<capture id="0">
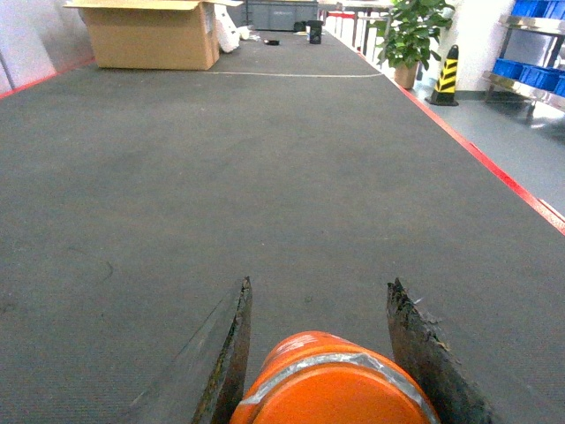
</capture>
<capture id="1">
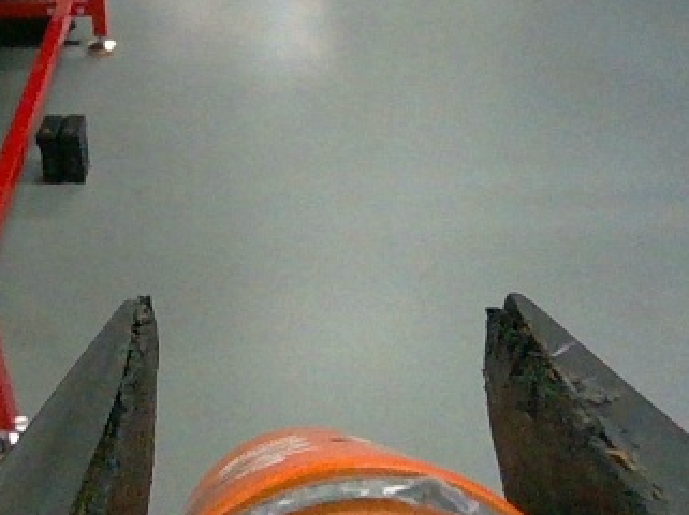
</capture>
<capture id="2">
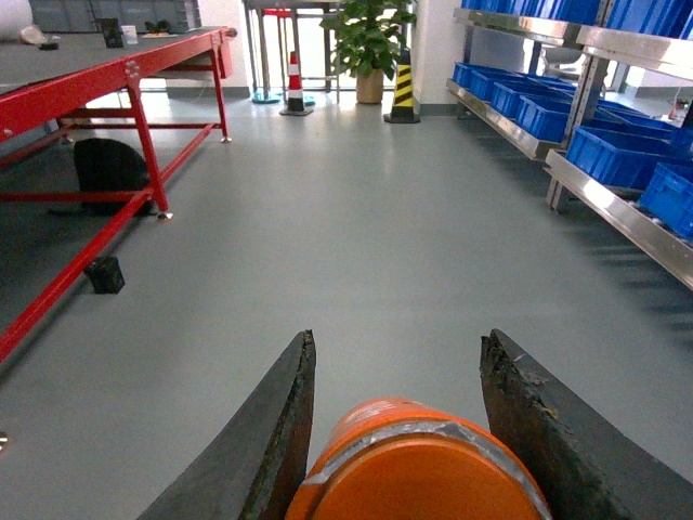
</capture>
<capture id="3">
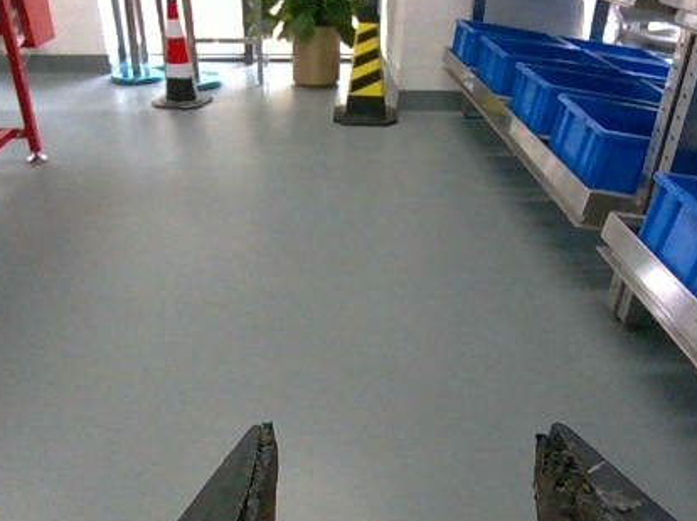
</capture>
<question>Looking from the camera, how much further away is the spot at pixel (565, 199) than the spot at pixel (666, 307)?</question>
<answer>59.3 centimetres</answer>
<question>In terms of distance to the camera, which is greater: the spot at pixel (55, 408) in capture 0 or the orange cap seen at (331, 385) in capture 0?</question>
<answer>the spot at pixel (55, 408) in capture 0</answer>
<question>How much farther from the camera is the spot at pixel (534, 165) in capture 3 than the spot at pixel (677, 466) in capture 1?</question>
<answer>228.2 centimetres</answer>
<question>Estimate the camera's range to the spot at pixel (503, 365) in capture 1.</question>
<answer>9.4 centimetres</answer>
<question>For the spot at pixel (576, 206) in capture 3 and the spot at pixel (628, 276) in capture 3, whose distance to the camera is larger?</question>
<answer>the spot at pixel (576, 206) in capture 3</answer>
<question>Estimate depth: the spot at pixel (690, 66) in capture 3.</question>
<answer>170.0 centimetres</answer>
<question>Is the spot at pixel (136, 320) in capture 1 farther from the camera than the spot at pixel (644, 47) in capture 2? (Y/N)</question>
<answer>N</answer>
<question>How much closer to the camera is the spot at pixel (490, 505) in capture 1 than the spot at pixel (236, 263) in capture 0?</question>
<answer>38.8 centimetres</answer>
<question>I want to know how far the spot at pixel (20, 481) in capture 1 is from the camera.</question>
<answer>6.9 centimetres</answer>
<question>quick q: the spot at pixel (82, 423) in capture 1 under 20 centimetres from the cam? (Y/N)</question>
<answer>Y</answer>
